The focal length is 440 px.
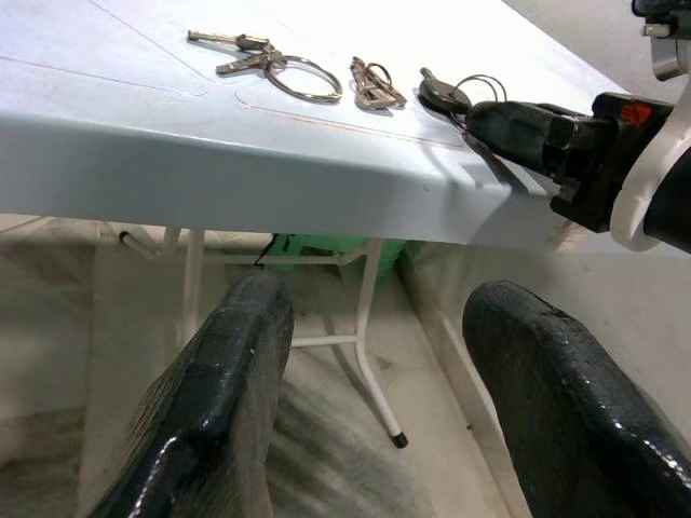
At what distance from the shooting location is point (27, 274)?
890 millimetres

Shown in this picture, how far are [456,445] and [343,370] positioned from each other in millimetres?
290

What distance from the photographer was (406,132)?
0.234m

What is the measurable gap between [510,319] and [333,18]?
12.69 inches

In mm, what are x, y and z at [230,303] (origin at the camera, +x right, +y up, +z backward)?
(-22, -8, -79)

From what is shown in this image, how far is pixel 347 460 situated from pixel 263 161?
2.631 feet

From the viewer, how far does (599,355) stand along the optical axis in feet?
0.219

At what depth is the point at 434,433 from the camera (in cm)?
94.9

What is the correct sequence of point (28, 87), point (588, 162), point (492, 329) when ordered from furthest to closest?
point (588, 162) → point (28, 87) → point (492, 329)

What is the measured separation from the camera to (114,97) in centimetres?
16.3

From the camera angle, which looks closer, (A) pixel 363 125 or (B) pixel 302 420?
(A) pixel 363 125

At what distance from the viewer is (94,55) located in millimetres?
179

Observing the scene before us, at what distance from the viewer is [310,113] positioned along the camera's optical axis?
211 mm

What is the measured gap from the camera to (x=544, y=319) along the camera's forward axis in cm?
7.6

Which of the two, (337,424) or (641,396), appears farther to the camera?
(337,424)

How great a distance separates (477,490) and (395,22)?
88.3cm

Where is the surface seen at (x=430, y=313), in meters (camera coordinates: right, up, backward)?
(0.203, -0.142, -1.118)

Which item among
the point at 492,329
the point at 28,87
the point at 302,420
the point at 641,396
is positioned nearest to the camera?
the point at 641,396

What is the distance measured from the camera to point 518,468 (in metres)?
0.078

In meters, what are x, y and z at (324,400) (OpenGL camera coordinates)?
(-0.054, -0.300, -0.916)

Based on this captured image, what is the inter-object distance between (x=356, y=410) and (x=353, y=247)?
34.4cm

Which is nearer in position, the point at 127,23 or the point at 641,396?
the point at 641,396

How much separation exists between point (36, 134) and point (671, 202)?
23.9 centimetres
